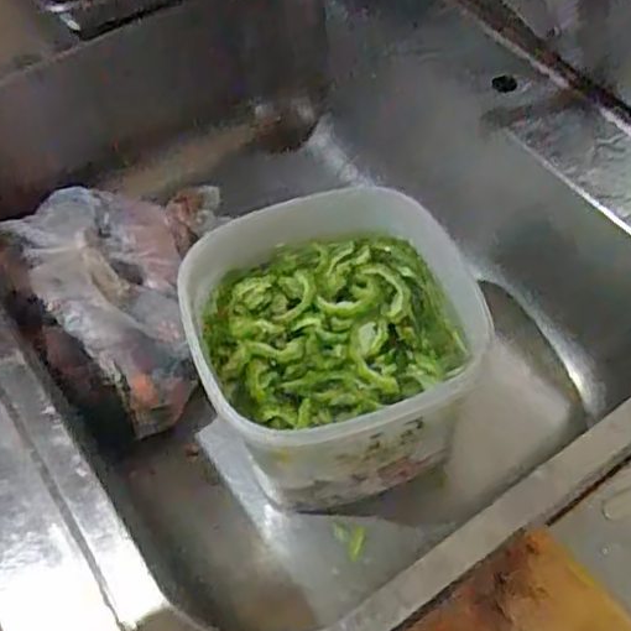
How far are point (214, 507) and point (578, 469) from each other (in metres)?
0.34

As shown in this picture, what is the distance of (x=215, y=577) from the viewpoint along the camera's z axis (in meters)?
0.67

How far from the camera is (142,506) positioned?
691 mm

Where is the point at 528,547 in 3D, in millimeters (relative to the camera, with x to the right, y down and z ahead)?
(125, 136, 439)

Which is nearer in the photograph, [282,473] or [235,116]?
[282,473]

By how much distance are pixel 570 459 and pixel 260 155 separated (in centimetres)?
53.8

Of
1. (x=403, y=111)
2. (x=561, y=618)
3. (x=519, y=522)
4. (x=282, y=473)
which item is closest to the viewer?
(x=561, y=618)

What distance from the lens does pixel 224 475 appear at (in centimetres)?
68.4

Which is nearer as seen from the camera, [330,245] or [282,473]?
[282,473]

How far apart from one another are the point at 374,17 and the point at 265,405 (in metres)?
0.43

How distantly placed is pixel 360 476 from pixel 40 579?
0.25 meters

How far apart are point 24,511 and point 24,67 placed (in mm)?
480

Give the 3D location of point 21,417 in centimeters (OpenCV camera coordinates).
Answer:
(-20.3, 7.1, 53.0)

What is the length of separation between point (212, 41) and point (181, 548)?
20.17 inches

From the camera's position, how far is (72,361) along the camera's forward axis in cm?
65.7

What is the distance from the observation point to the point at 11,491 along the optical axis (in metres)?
0.50

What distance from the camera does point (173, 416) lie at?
2.243 ft

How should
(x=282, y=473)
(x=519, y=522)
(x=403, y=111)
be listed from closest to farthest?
(x=519, y=522) < (x=282, y=473) < (x=403, y=111)

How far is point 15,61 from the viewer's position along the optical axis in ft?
2.53

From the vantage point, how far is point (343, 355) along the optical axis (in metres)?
0.61

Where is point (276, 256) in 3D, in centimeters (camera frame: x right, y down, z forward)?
(-3.4, -5.1, 66.2)

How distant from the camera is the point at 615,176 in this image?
2.008 ft

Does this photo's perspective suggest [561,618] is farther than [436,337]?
No
